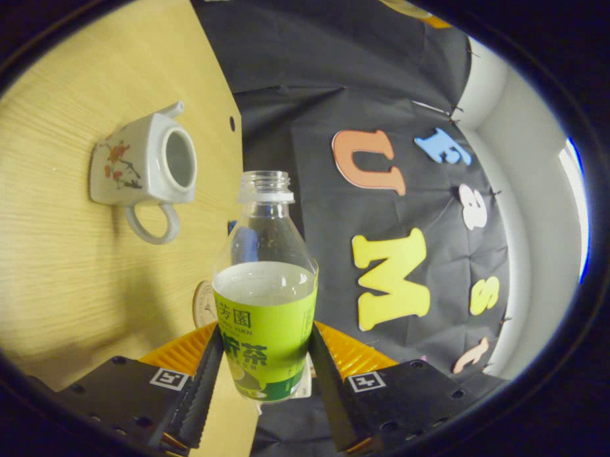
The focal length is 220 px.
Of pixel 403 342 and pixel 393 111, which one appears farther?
pixel 393 111

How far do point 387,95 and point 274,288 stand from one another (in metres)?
1.43

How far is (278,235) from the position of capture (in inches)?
4.41

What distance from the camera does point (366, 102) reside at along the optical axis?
0.94 metres

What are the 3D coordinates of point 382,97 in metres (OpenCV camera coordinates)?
(0.516, -0.897, 0.994)

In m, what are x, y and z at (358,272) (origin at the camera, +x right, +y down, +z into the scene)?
(0.181, 0.162, 0.676)

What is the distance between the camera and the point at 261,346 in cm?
10.1

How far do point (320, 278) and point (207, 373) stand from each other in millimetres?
595

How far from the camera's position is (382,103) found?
969mm

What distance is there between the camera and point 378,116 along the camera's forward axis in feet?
3.02

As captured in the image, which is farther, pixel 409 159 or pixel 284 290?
pixel 409 159

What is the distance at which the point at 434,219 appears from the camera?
2.588ft

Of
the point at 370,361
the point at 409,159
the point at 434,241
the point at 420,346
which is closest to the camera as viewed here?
the point at 370,361

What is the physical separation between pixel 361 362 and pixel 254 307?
66 mm

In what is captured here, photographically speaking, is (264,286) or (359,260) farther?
(359,260)

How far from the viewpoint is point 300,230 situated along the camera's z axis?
2.270 ft

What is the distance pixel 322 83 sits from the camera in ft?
2.88

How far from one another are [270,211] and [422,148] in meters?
1.13

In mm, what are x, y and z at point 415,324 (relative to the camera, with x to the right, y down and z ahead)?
(430, 397, 640)

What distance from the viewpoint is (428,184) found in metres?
0.84

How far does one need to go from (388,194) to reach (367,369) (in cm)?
80.1

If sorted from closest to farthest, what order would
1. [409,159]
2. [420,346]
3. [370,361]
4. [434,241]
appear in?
[370,361]
[420,346]
[434,241]
[409,159]

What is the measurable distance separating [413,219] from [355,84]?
87.7 centimetres
